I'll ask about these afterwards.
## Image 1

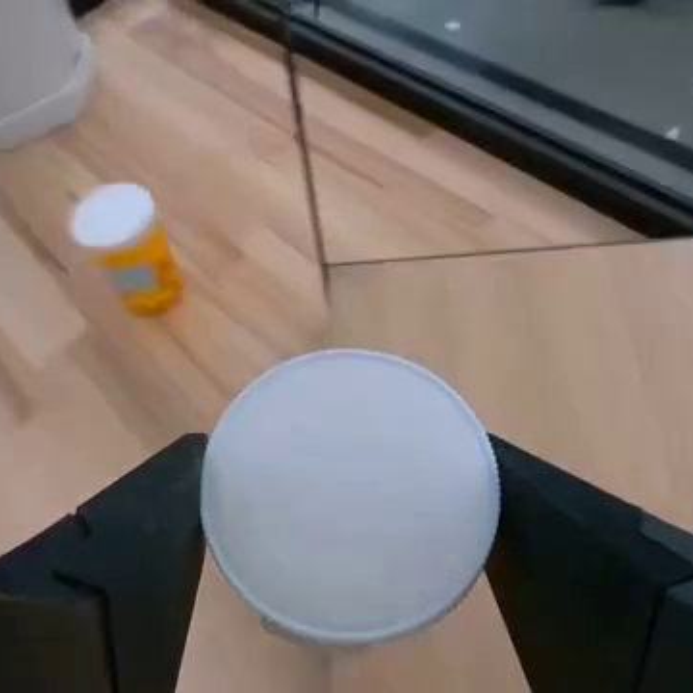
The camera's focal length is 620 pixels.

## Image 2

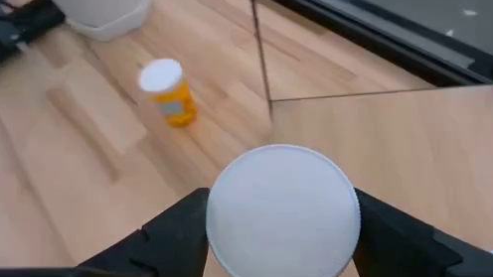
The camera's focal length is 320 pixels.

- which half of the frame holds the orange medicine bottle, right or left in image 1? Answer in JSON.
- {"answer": "left"}
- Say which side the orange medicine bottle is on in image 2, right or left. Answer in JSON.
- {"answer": "left"}
